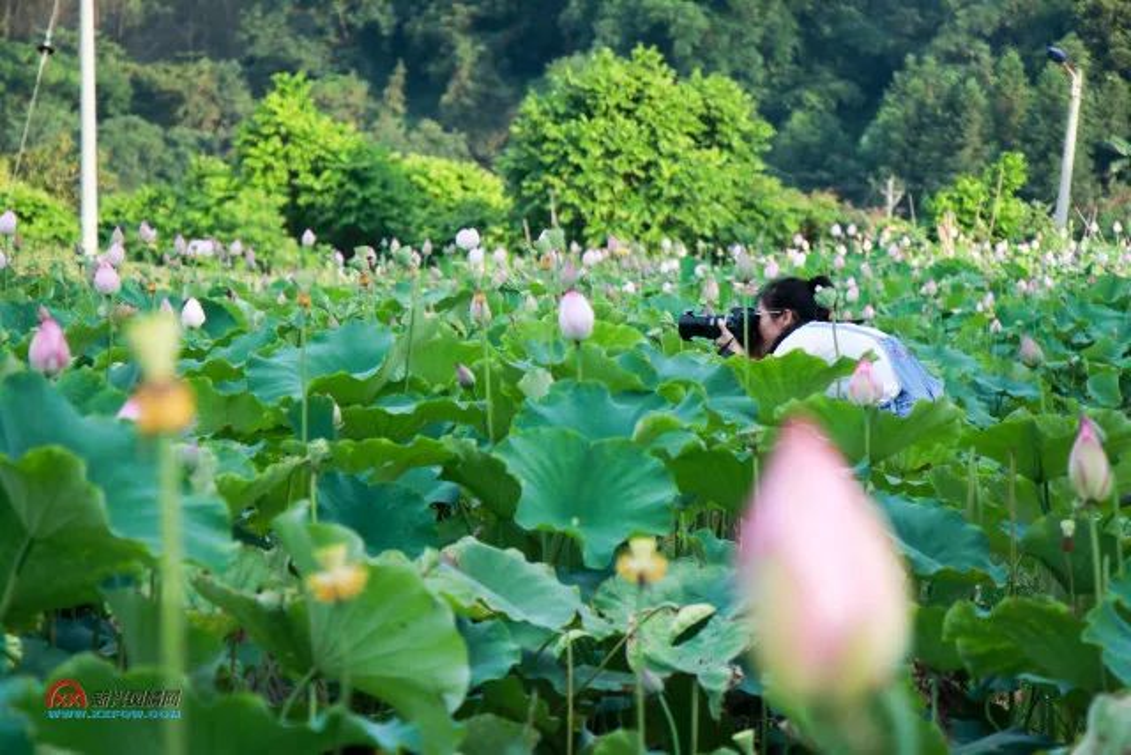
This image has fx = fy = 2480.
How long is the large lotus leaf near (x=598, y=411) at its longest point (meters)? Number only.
0.4
